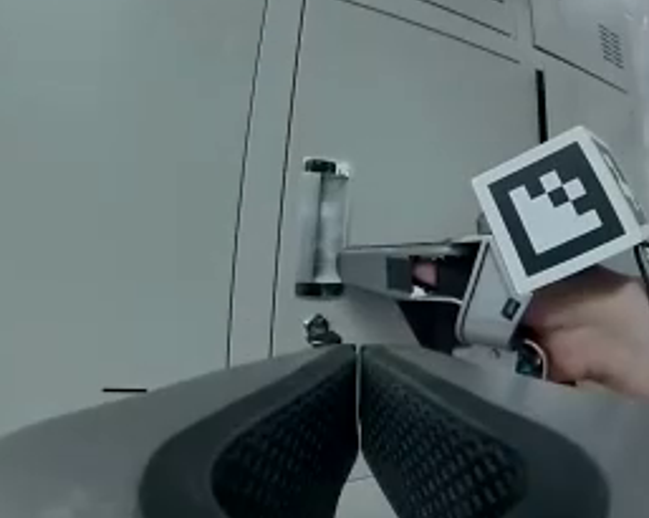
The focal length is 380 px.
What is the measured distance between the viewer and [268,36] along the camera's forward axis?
258mm

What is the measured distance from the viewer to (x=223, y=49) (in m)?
0.246

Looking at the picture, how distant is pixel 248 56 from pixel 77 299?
0.681ft

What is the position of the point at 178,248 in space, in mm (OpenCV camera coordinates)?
(-99, -4, 254)

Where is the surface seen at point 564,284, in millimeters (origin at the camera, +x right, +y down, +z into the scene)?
(126, 18, 185)

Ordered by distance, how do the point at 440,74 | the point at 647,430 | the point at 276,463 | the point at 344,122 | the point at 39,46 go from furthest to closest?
1. the point at 440,74
2. the point at 344,122
3. the point at 39,46
4. the point at 276,463
5. the point at 647,430

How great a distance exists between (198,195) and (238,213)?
31mm

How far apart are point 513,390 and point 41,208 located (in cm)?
26.5

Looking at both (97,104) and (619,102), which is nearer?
(97,104)

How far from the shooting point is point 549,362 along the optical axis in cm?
20.0

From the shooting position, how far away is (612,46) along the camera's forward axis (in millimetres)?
438

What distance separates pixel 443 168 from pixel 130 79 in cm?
26.7

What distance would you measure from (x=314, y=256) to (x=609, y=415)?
23.7 cm

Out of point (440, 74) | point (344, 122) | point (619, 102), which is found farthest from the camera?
point (619, 102)

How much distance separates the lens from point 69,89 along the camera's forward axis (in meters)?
0.211

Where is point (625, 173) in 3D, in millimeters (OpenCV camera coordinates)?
(434, -103, 451)

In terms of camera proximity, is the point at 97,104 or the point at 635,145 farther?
the point at 635,145

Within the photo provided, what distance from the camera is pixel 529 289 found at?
171 mm

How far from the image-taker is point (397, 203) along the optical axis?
314mm

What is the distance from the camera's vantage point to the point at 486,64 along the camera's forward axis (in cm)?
34.0

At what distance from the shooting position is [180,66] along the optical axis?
9.32 inches

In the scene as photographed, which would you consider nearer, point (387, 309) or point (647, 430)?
point (647, 430)

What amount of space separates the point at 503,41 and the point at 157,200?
0.384 m
